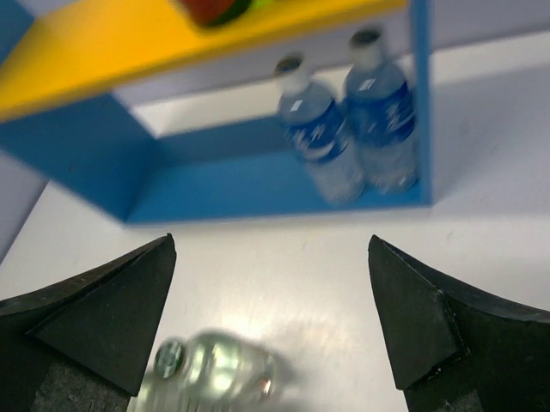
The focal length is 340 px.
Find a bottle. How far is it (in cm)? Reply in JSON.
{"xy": [320, 135], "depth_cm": 33.5}
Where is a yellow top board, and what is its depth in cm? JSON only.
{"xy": [90, 46], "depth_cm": 34.8}
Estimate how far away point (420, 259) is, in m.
0.389
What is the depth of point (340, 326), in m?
0.385
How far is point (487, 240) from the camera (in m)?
0.372
